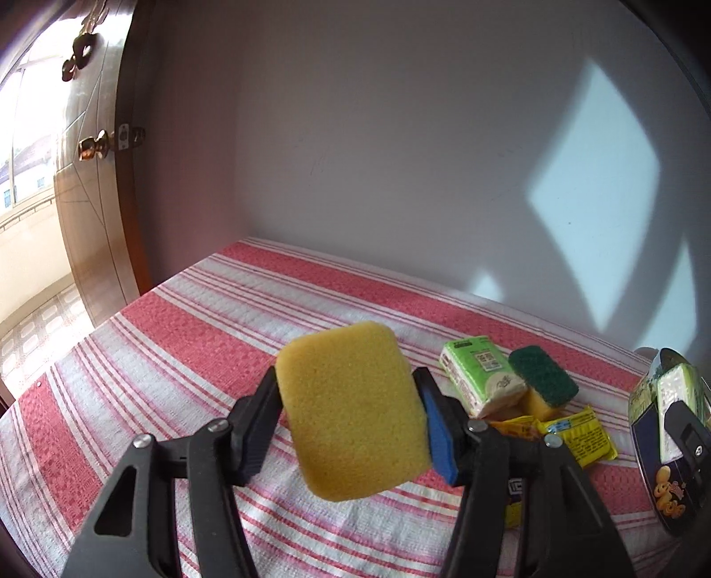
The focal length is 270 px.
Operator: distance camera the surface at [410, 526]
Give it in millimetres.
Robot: 112 millimetres
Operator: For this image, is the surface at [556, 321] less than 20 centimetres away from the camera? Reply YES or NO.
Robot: NO
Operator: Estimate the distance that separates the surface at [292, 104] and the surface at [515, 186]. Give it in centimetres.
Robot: 33.1 centimetres
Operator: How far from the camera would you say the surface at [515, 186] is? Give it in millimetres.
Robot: 270 millimetres
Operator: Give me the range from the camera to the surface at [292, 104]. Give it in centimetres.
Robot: 31.9 centimetres
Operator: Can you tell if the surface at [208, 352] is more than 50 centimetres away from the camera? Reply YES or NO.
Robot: NO
